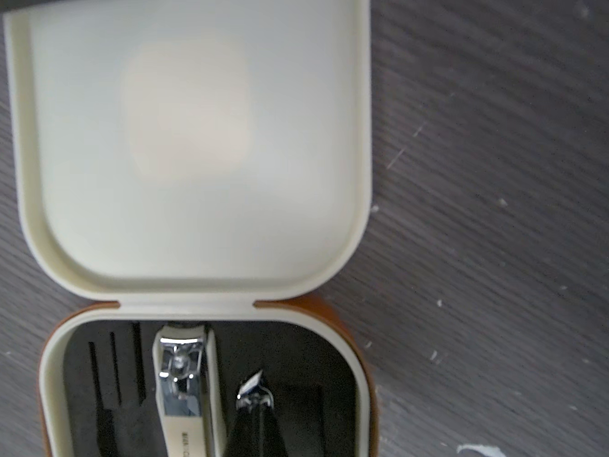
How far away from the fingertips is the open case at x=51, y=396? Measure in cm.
The gap from the gripper tips to the open case at x=51, y=396 is around 7.8 centimeters.
